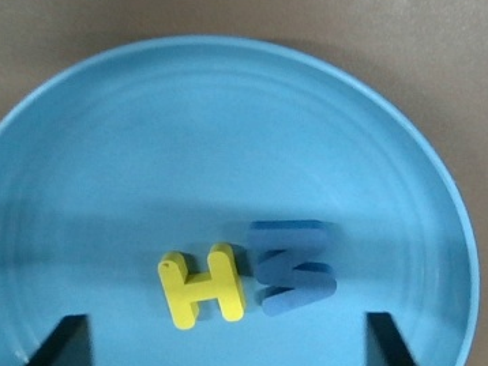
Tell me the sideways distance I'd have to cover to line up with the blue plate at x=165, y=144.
0.026 metres to the left.
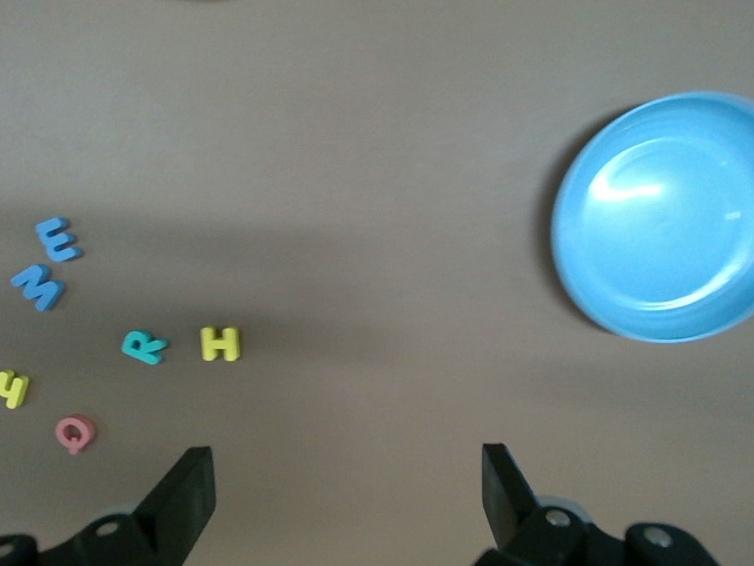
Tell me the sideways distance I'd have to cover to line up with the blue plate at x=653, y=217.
0.242 metres to the right.
